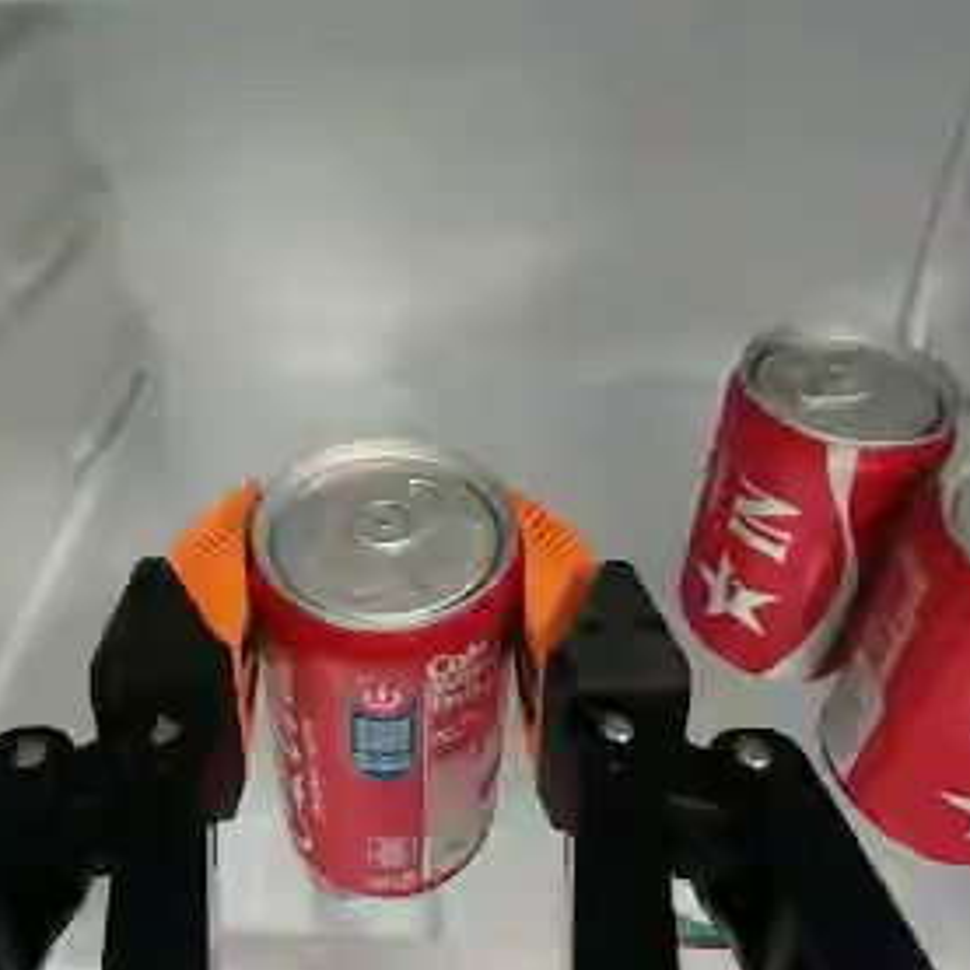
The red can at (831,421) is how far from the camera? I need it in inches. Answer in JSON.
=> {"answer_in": 8.4}
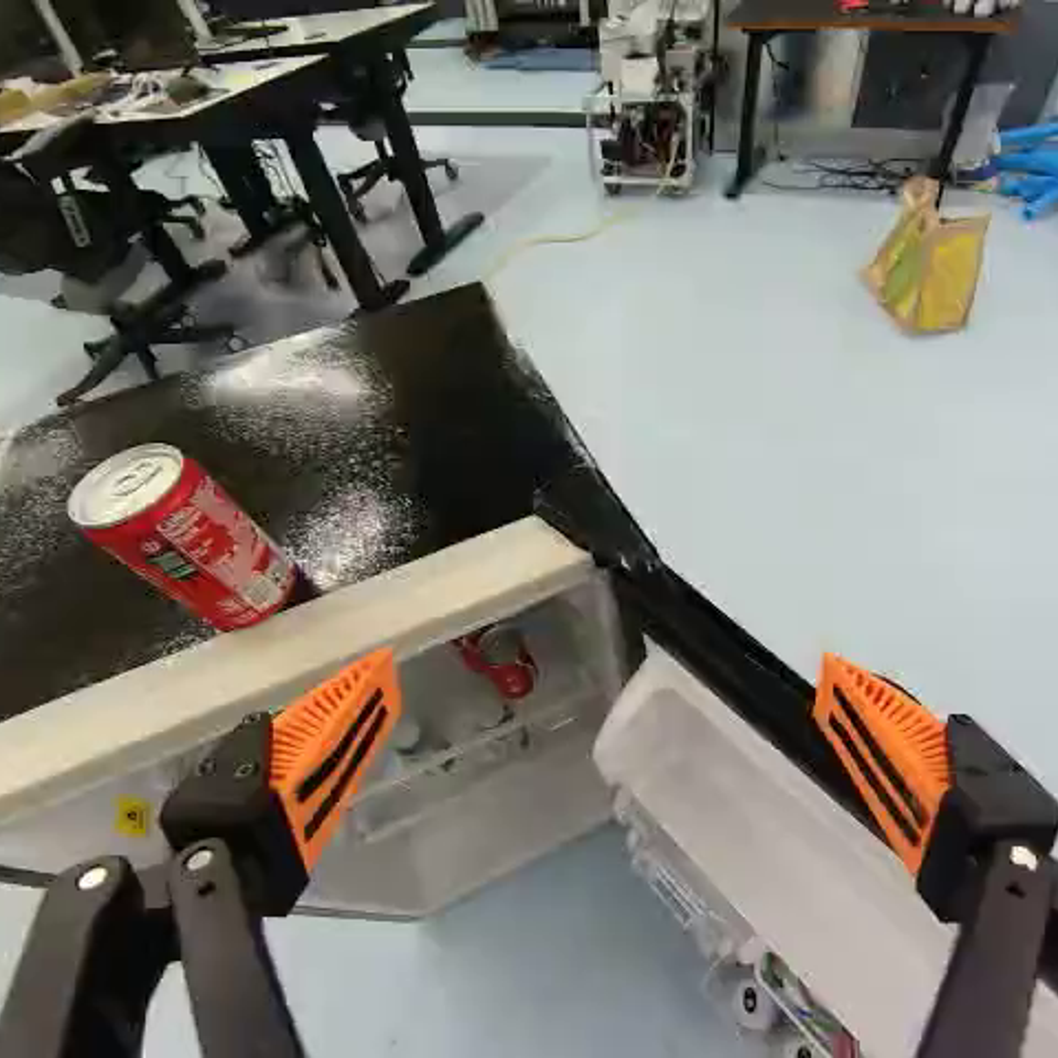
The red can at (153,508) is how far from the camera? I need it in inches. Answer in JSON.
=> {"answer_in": 9.7}
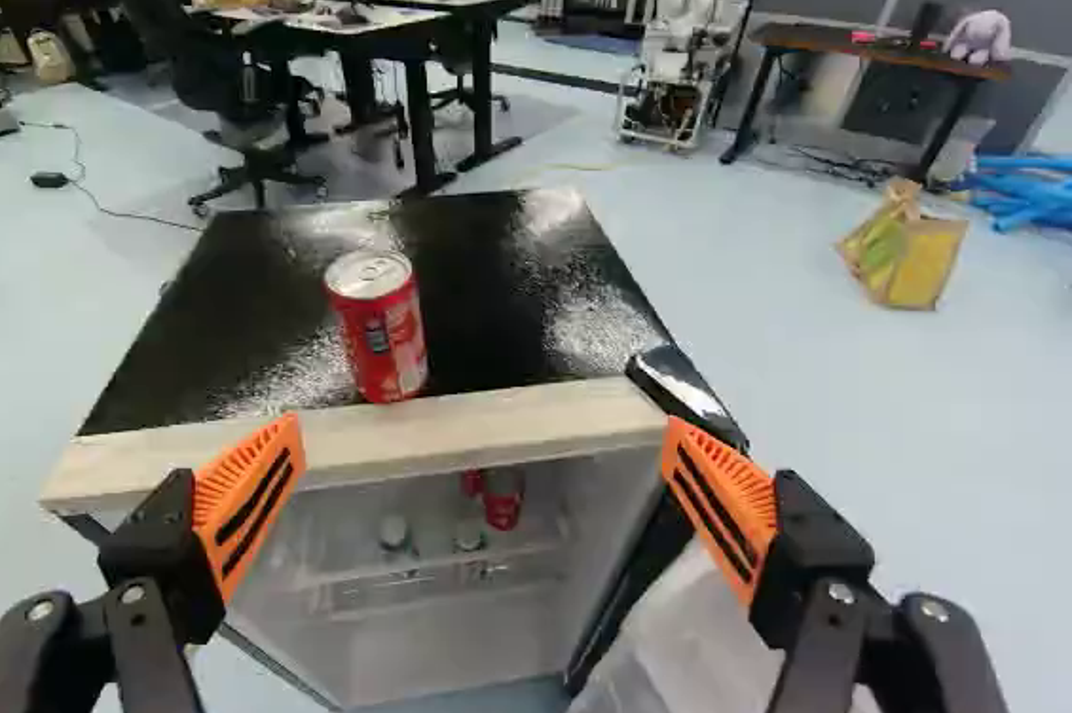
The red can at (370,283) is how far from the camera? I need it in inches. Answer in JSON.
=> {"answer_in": 11.2}
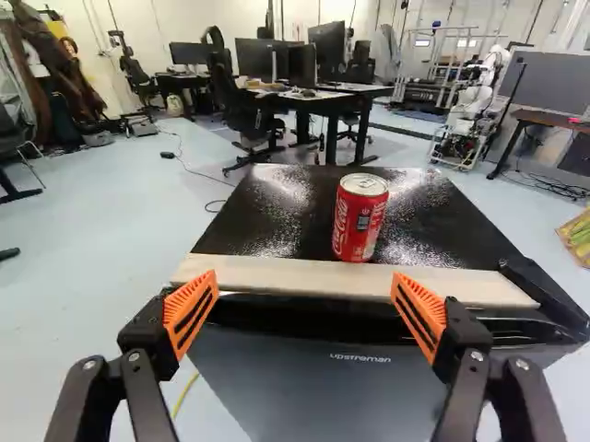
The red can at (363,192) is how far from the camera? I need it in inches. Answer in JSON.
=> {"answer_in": 9.2}
